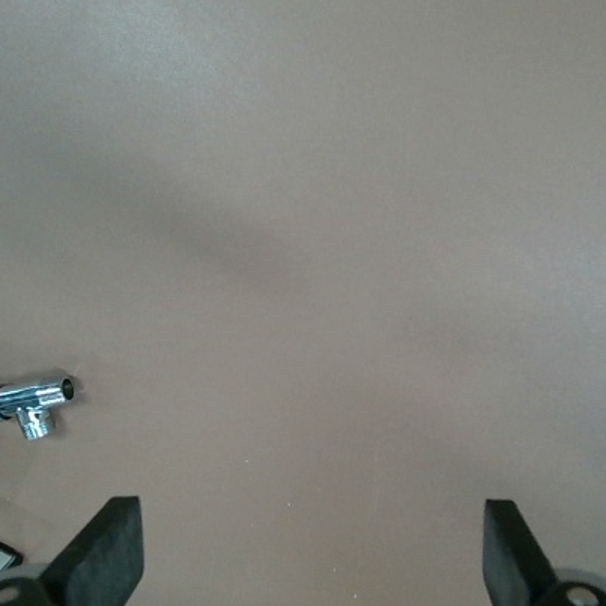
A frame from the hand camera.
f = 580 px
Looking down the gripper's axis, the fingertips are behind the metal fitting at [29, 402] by 0.209 m.
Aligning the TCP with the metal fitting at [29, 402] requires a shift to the left.
